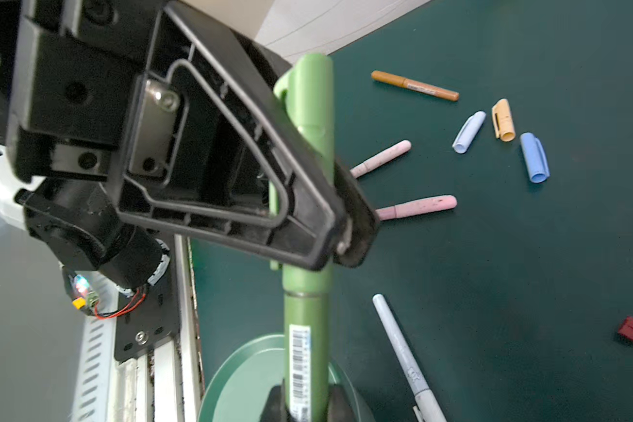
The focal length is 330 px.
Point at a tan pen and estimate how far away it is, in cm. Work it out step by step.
Pixel: (383, 76)
Endpoints: (371, 74), (458, 97)
Size in the image = √((458 - 371)² + (97 - 74)²) = 90 px
Actual size ≈ 13.2 cm
Distance from the camera = focal length × actual size / size in the image = 330 × 13.2 / 90 = 48.4 cm
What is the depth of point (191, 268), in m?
0.39
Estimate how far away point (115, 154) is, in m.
0.11
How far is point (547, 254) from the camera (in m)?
0.28
